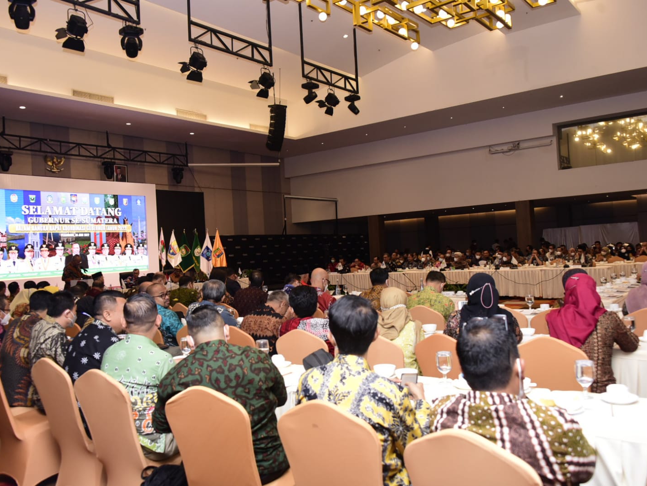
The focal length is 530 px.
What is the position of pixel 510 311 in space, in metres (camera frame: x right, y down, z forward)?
(1.51, 0.55, 4.33)

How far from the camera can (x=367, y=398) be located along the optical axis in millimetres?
1877

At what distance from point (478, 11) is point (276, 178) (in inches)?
400

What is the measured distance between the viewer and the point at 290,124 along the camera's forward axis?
54.5 feet

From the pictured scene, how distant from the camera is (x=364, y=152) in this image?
57.5 feet

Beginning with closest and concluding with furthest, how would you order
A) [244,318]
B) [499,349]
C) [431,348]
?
[499,349] → [431,348] → [244,318]

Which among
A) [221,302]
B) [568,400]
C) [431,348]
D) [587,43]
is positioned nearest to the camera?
[568,400]

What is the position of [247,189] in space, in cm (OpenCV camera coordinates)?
(-259, -180, 1782)

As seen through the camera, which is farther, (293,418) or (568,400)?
(568,400)

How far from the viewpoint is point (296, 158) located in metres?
19.2

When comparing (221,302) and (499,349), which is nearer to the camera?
(499,349)

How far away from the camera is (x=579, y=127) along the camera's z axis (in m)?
14.2

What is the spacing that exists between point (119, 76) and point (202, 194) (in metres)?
4.46

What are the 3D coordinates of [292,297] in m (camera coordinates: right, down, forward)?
(-0.24, 0.42, 4.05)

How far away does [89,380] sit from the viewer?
2493mm

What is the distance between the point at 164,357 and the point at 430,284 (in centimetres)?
336

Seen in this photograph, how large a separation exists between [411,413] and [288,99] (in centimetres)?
1522

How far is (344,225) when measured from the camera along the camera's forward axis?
20698mm

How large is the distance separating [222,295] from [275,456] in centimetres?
304

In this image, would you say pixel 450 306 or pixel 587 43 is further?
pixel 587 43

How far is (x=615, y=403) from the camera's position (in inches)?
89.2

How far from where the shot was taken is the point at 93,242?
41.9ft

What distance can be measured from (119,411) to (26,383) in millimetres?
1598
